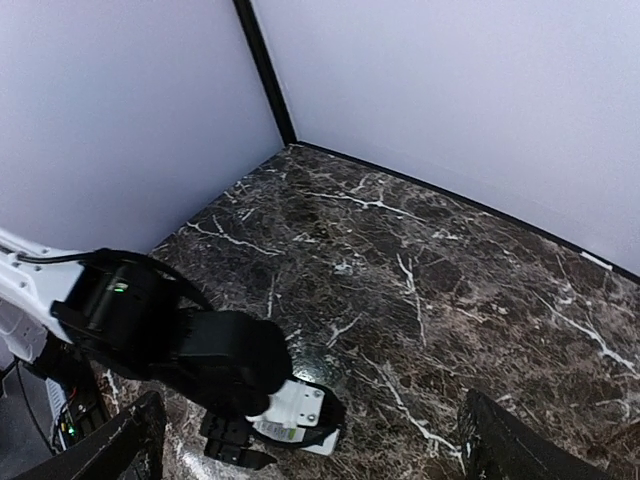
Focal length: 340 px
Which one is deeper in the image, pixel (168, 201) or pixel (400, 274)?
pixel (168, 201)
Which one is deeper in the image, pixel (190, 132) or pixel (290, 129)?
pixel (290, 129)
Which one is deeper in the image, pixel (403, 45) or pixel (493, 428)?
pixel (403, 45)
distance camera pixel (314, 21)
59.4 centimetres
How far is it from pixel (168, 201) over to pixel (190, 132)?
17.1 centimetres
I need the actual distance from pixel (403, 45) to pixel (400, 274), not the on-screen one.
38.3 centimetres
